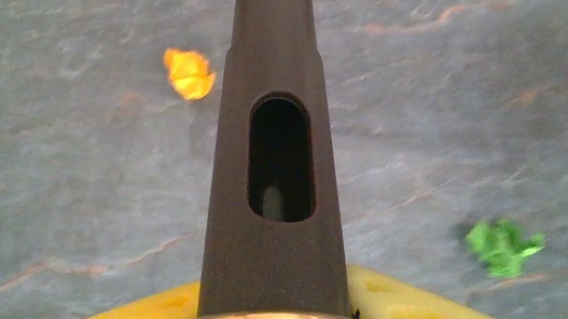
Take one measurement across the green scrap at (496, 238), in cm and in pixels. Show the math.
Real size ≈ 4.6 cm
Edges: (478, 223), (522, 260)
Apparent size = √((522 - 478)² + (260 - 223)²) = 57 px
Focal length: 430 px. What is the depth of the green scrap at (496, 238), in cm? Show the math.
Depth = focal length · real size / apparent size = 430 · 4.6 / 57 = 34.7 cm
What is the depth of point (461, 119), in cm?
40.2
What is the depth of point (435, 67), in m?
0.41
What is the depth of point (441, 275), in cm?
36.8
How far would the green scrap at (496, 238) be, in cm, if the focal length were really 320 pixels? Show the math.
Depth = focal length · real size / apparent size = 320 · 4.6 / 57 = 25.8 cm
